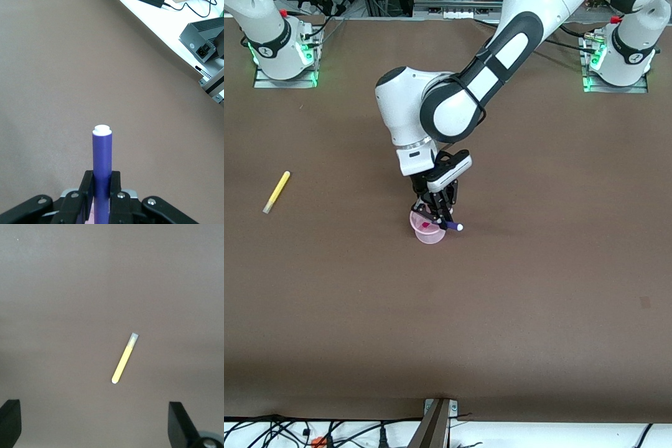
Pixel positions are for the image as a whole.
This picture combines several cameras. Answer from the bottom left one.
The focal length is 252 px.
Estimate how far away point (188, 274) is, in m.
0.575
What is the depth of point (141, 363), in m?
0.609
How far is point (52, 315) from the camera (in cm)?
60.0
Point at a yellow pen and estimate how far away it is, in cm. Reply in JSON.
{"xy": [124, 359], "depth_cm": 60.3}
